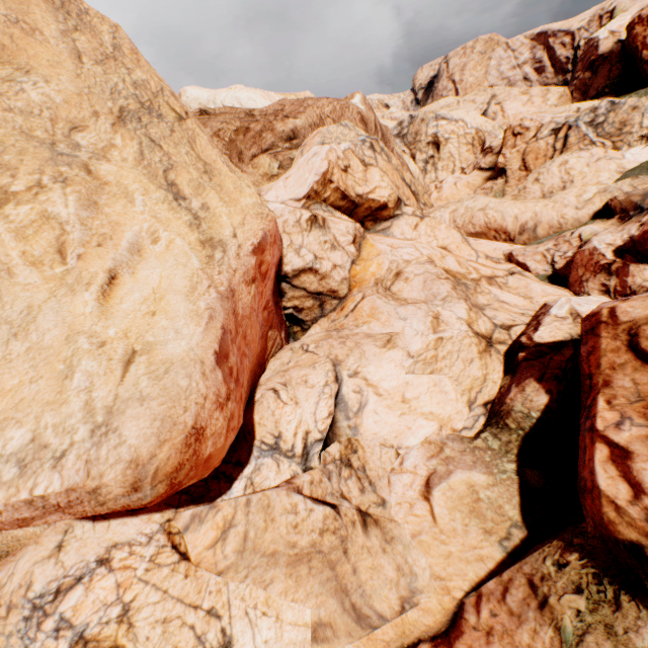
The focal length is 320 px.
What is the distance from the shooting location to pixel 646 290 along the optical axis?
9.64m

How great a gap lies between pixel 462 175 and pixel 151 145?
38.0m

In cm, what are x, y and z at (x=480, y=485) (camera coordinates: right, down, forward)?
(381, 393, 788)

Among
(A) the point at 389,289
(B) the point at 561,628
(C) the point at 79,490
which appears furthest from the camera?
(A) the point at 389,289

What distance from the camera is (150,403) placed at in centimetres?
456

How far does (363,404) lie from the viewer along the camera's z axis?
9.74 meters

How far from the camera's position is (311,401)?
9.37m

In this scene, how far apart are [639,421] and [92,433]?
875 centimetres

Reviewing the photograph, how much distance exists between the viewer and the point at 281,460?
895 cm

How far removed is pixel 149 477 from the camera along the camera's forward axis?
4.27 m

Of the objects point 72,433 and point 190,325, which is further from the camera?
point 190,325

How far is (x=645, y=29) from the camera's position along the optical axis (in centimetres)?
5072

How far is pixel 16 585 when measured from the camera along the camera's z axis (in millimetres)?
5961

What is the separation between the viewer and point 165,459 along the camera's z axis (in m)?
4.44

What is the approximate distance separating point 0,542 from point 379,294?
1216 cm

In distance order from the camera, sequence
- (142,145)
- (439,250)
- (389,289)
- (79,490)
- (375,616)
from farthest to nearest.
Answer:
(439,250) > (389,289) > (142,145) > (375,616) > (79,490)

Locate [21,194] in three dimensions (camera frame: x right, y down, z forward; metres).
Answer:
(-5.13, -2.19, 5.50)

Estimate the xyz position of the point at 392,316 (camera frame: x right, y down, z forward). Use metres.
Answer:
(2.34, -0.26, 11.08)

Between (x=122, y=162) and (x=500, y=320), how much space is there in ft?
38.8

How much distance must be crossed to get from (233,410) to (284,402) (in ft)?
10.7

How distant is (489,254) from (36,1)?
58.5ft

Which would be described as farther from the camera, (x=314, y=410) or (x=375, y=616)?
(x=314, y=410)

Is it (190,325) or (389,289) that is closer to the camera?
(190,325)
